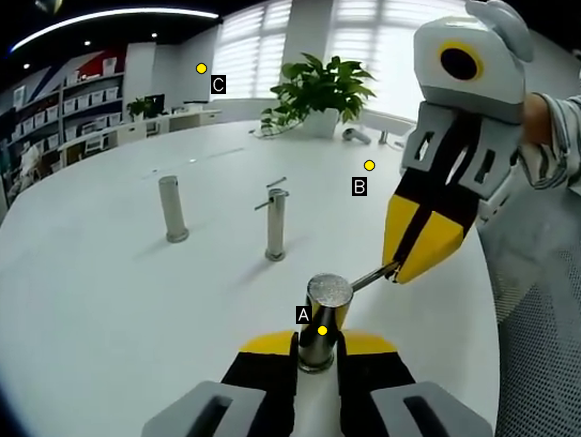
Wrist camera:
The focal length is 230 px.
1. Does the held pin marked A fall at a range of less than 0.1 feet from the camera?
No
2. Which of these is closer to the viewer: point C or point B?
point B
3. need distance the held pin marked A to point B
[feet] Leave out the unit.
1.7
